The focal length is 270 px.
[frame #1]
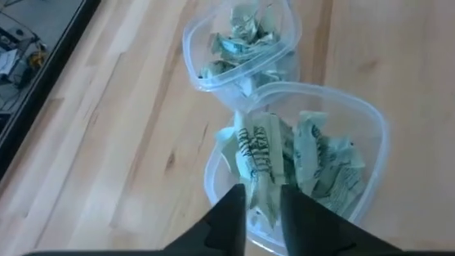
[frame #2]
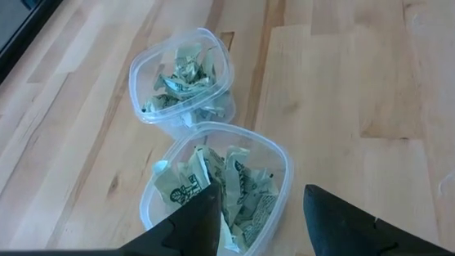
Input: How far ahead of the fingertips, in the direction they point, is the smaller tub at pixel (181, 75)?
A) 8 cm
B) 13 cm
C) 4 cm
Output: B) 13 cm
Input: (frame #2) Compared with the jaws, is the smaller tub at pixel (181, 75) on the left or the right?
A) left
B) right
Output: A) left
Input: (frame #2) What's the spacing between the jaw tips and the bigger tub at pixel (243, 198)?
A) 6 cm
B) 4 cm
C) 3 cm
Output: A) 6 cm
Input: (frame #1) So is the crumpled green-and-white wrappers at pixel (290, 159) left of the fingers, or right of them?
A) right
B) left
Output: A) right
